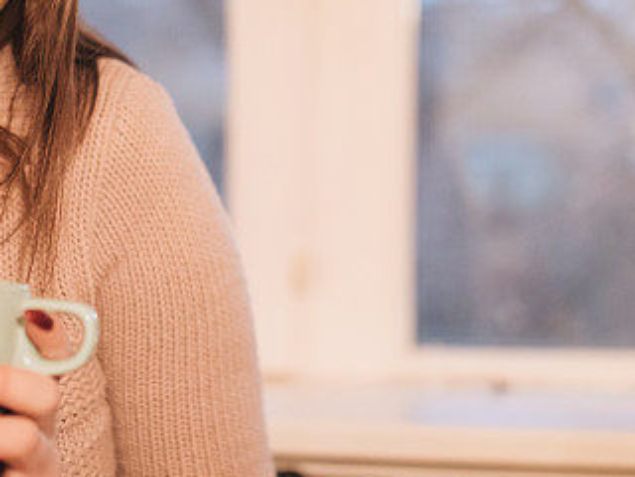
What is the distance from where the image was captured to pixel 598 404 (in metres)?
1.54

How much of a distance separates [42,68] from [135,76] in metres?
0.08

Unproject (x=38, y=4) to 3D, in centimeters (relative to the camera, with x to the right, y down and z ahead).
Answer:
(-23, -19, 98)

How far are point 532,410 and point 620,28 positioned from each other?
1.75 ft

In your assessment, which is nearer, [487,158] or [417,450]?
[417,450]

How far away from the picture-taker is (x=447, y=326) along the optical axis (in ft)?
5.54

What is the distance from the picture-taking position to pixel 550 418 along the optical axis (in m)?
1.43

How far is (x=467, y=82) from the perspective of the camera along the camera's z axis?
1.67 metres

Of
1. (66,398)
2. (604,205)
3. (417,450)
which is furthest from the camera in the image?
(604,205)

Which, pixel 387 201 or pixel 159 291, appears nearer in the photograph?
pixel 159 291

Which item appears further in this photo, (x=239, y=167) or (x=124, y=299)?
(x=239, y=167)

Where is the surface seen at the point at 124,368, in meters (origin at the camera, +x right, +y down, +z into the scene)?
(-0.15, 0.10, 0.95)

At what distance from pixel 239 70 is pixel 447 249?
1.26 feet

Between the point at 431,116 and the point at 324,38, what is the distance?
19 centimetres

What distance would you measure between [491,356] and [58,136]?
0.87m

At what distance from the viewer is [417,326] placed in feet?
5.56

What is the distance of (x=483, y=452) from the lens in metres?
1.35

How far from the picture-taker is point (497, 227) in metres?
1.67

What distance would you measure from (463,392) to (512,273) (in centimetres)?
18

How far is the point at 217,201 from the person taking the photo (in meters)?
1.01

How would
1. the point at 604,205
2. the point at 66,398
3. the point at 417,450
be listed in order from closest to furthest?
the point at 66,398
the point at 417,450
the point at 604,205

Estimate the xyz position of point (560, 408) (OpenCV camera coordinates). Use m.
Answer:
(0.30, 0.21, 1.51)

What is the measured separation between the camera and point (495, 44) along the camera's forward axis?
5.44ft
